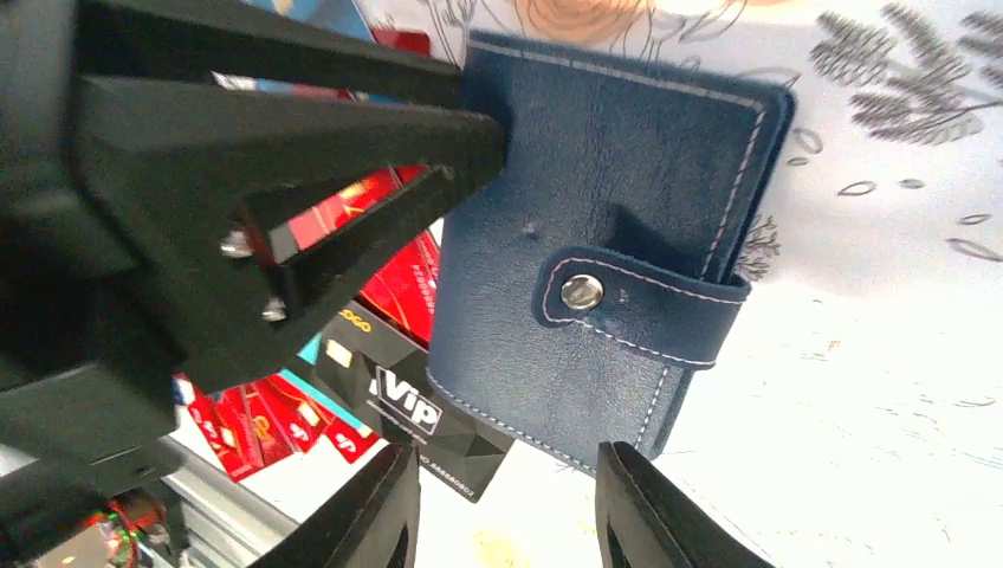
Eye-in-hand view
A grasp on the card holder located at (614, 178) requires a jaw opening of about 7.9cm.
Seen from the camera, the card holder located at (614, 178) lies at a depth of 11.3cm.
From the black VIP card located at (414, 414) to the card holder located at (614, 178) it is 12.4cm.
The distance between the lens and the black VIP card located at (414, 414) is 19.5cm.
